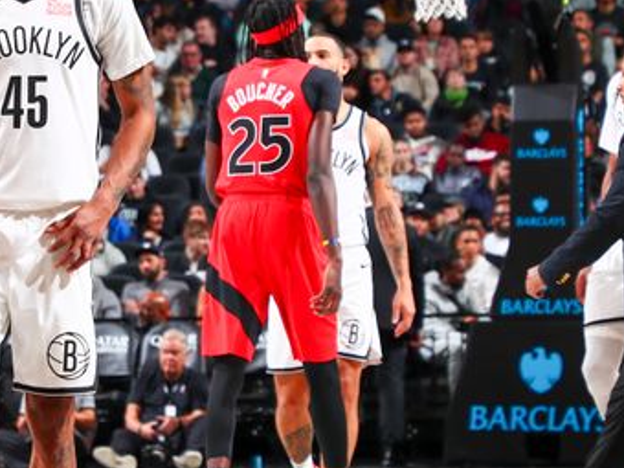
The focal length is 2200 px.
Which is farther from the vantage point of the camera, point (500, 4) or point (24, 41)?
point (500, 4)

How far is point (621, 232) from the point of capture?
7556 mm

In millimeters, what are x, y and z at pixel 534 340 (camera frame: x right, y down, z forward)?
(1432, 684, 14196)

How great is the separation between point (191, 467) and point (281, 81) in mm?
6333

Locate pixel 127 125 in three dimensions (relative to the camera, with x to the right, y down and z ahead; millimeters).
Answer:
(-537, -315, 6403)

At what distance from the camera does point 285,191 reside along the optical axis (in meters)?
8.80

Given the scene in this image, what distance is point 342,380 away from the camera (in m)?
9.69

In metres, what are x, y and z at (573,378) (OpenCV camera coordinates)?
(1.67, 0.93, 14.13)

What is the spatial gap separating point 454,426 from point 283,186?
5.98 metres

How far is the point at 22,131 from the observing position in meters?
6.20

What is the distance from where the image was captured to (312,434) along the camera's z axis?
10.0 meters

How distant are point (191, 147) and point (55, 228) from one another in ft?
45.4

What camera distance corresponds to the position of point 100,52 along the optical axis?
6.32 m

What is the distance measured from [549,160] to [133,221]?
5.51 m

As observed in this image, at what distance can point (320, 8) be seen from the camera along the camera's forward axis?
2126 cm

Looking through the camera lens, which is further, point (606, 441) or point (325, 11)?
point (325, 11)

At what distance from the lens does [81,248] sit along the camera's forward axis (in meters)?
6.17

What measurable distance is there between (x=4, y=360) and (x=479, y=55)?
6408 mm

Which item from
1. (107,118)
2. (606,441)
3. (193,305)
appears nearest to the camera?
(606,441)

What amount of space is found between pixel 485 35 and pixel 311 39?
10699 mm

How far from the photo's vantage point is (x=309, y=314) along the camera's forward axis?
875 cm

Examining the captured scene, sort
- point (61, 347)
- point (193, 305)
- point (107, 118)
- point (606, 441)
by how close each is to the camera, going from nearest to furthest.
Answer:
1. point (61, 347)
2. point (606, 441)
3. point (193, 305)
4. point (107, 118)

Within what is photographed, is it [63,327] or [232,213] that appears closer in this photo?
[63,327]
